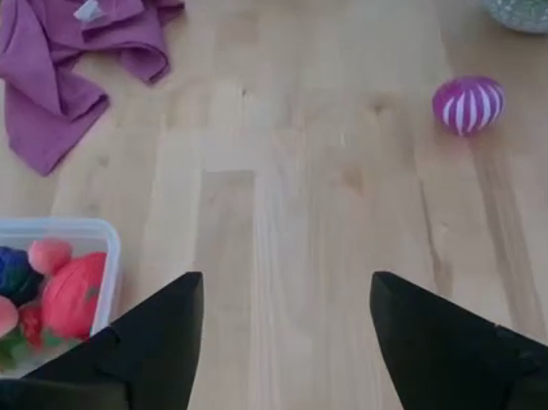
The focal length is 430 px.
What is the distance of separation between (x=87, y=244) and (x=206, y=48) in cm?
25.6

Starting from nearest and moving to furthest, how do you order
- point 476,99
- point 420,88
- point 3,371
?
point 3,371 < point 476,99 < point 420,88

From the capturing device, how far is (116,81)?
0.454 m

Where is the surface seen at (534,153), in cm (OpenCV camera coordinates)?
(21.8, -4.3, 37.0)

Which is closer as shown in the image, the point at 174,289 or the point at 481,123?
the point at 174,289

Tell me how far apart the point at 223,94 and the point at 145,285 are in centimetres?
20.6

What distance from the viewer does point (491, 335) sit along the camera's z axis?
72mm

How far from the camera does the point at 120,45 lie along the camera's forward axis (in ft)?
1.458

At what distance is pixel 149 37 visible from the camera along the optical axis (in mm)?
446

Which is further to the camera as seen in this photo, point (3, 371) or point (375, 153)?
point (375, 153)

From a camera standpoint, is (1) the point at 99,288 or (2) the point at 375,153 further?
(2) the point at 375,153

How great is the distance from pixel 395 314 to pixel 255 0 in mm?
481

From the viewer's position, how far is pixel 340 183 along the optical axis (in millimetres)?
372

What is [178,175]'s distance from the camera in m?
0.390

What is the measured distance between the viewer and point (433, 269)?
329 mm

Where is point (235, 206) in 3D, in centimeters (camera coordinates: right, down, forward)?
(-3.4, 0.1, 37.0)

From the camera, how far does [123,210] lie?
377 mm

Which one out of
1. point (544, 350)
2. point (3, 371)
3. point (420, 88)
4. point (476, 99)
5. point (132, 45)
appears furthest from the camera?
point (132, 45)

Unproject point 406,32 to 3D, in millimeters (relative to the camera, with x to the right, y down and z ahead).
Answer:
(135, -177, 451)

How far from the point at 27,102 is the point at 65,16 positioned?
116 millimetres

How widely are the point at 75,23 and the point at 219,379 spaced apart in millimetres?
408

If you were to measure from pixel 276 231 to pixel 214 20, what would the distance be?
275 mm

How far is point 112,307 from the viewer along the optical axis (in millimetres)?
301
